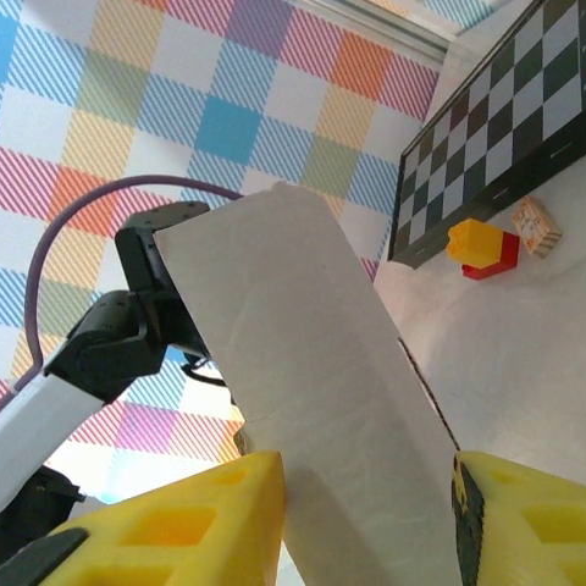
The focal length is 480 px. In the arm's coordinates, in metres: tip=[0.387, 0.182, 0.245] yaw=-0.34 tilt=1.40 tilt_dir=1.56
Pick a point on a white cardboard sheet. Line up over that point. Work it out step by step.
White cardboard sheet: pixel (298, 330)
Spot straight below the gripper: (384, 478)
Gap right in the image ≈ 0.003 m
Gap up in the image ≈ 0.028 m
Image right, in the arm's axes = (cos(yaw), sin(yaw)) = (cos(-0.34), sin(-0.34)) = (0.943, -0.333)
Image up, in the arm's axes = (-sin(yaw), cos(yaw)) = (0.333, 0.943)
Move = gap right * image right + gap up * image up = 0.003 * (0.943, -0.333) + 0.028 * (0.333, 0.943) = (0.012, 0.025) m
Target = tip + move = (0.387, 0.182) + (0.012, 0.025) = (0.399, 0.207) m
Length of the move = sqrt(0.012^2 + 0.025^2) = 0.028 m
Lined up already (within 0.02 m)? 0.028 >= 0.02, so no
